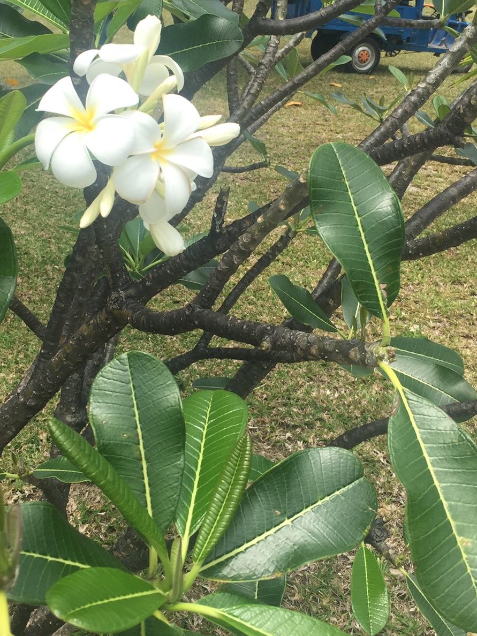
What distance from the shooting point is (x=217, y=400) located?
67cm

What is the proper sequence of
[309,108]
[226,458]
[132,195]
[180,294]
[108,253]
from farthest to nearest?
1. [309,108]
2. [180,294]
3. [108,253]
4. [226,458]
5. [132,195]

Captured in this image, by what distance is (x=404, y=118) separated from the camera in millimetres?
956

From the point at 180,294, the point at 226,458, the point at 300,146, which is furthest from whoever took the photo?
the point at 300,146

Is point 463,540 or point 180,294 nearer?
point 463,540

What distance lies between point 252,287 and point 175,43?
247cm

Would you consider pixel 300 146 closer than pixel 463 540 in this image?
No

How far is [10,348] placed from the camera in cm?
258

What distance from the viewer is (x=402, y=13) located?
7075 mm

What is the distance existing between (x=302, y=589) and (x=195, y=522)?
3.89ft

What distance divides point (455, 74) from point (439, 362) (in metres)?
6.57

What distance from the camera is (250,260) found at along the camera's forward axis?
10.9 feet

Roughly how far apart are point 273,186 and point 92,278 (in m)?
3.59

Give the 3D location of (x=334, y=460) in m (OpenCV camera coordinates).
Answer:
(0.09, 0.14, 0.64)

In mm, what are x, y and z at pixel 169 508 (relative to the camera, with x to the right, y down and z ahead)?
(-58, 160, 572)

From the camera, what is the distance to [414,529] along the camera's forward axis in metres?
0.50

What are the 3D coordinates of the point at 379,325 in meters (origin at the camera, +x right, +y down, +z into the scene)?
(0.61, 0.03, 2.87)

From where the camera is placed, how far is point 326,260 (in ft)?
11.0

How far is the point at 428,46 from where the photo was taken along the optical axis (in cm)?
741

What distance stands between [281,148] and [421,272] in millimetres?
2003

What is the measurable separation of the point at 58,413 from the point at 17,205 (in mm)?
3114

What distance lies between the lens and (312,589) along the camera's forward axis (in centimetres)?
166

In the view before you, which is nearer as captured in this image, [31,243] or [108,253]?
[108,253]
